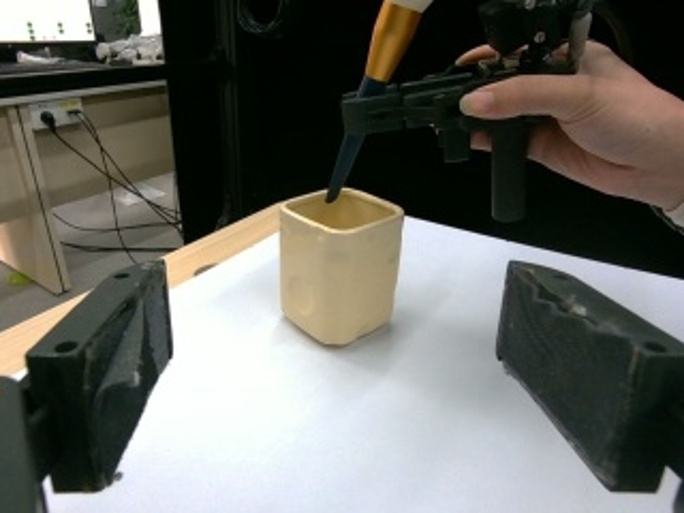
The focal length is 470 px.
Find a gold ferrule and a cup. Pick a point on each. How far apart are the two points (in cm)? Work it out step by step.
Gold ferrule: at (392, 43), depth ≈ 30.7 cm
Cup: at (340, 236), depth ≈ 33.4 cm
Gap in the image plane ≈ 13.1 cm
Depth gap = 33.4 − 30.7 = 2.7 cm
Distance = √(gap in the image plane² + depth gap²) = √(13.1² + 2.7²) = 13.4 cm
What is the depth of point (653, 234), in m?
0.872
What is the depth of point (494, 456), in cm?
29.8
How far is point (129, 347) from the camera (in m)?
0.077
